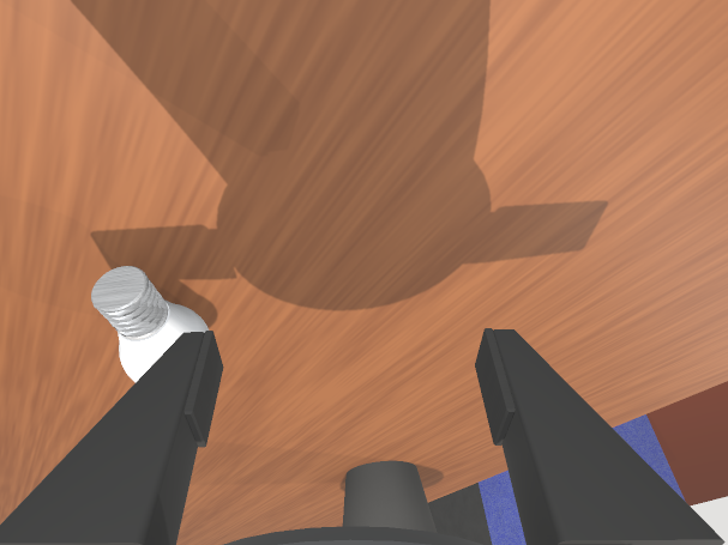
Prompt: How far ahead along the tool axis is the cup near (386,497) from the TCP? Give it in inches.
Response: ~2.2 in.

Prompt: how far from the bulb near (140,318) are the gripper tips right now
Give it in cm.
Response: ~6.2 cm.

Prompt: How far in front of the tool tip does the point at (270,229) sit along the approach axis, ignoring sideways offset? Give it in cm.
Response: ~3.2 cm.

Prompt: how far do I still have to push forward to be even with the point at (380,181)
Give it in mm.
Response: ~31 mm.

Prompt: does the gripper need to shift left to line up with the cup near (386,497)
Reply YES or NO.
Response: NO.

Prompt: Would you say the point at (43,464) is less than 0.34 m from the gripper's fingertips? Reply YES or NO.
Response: YES.

